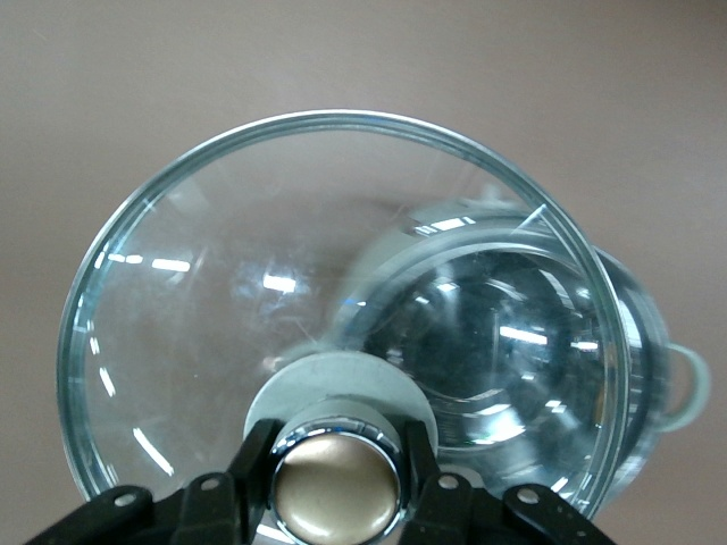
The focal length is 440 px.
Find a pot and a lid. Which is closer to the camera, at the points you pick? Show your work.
Pot: pixel (501, 340), depth ≈ 20.7 cm
Lid: pixel (262, 284), depth ≈ 23.2 cm
Depths: 20.7 < 23.2
Answer: pot
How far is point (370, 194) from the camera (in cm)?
34.5
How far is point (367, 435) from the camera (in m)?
0.129
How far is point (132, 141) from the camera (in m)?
0.386
